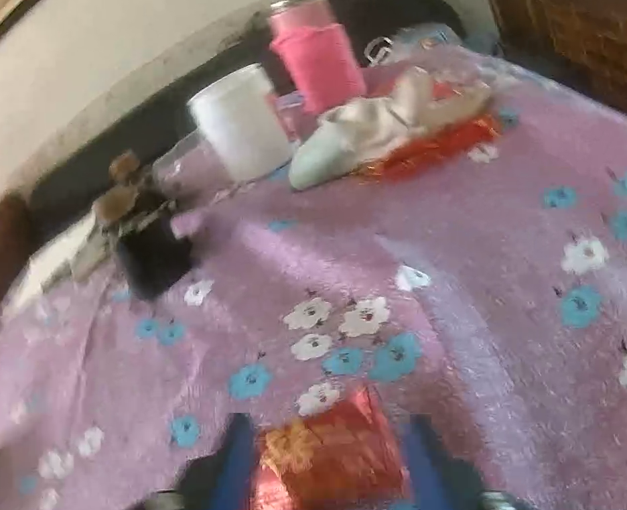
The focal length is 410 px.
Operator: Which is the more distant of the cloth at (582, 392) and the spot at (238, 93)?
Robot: the spot at (238, 93)
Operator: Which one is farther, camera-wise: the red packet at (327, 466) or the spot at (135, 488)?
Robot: the spot at (135, 488)
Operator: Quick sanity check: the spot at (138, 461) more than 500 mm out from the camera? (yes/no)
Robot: no
